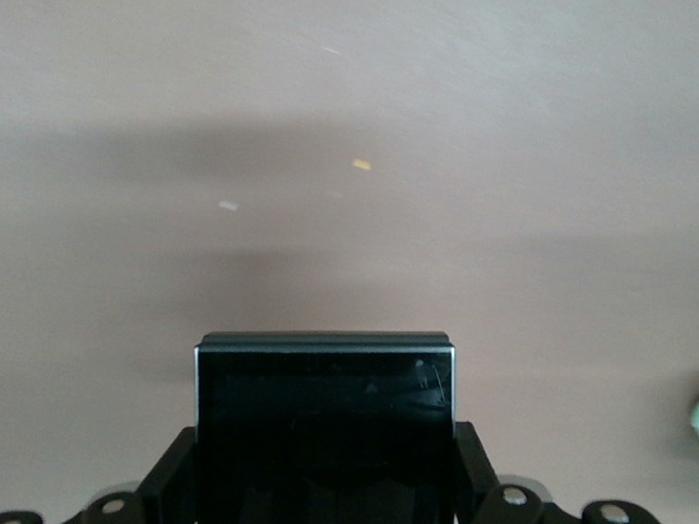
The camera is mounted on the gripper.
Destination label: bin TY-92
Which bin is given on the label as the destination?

The destination is bin TY-92.

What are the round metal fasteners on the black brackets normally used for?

They are normally used to hold parts together.

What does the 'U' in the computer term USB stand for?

Universal

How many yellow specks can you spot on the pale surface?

There is one yellow speck.

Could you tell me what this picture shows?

A dark, glossy rectangular part with black brackets on both sides sits at the bottom of the view, in front of a plain pale surface with a few small light specks.

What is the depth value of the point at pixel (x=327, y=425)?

139 mm

